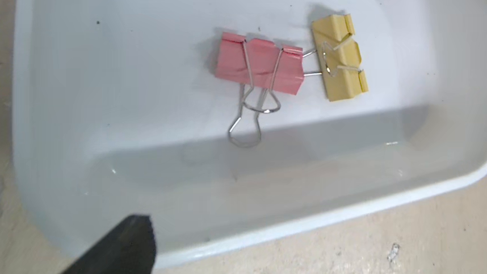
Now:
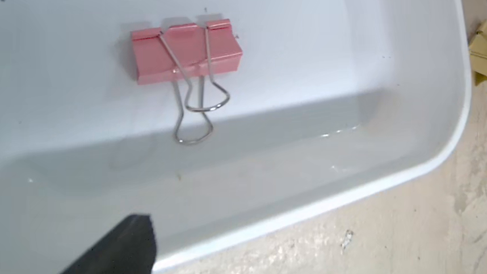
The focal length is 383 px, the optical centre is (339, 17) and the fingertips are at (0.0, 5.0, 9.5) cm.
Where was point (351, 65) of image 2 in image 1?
[395, 81]
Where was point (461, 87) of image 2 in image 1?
out of view
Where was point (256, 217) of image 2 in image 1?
[295, 216]
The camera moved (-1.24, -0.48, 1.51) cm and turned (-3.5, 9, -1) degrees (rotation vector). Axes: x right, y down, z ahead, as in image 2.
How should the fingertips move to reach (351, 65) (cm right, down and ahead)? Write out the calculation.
Match in image 1: (395, 81)
Lens distortion: small
Without the rotation = (395, 81) rotated by (3.5, -9, 1) degrees = (333, 57)
Parallax in x = 333 - 351 = -18 px
Pixels from centre = 333 - 339 = -6 px
Depth = (focal length * move right - pixels from centre * move ahead) / parallax = (383 * (-1.24) - (-6) * 1.51) / (-18) = (-474.92 - (-9.06)) / (-18) = -465.86 / (-18) = 25.9 cm
Right of the camera ~ 0.8 cm
Down from the camera ~ 3.0 cm
From the fingertips = (right, down, depth) - fingertips = (0.8, 3.0, 25.9) - (0.0, 5.0, 9.5) = (0.8, -2.0, 16.4) cm
Between the fingers? no
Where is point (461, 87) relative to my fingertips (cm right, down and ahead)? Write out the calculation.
Match in image 1: out of view, so can't triangulate
Depth by eye ~ 22.8 cm
Right of the camera ~ 7.3 cm
Down from the camera ~ 3.9 cm
From the fingertips = (right, down, depth) - fingertips = (7.3, 3.9, 22.8) - (0.0, 5.0, 9.5) = (7.3, -1.1, 13.3) cm
Between the fingers? no
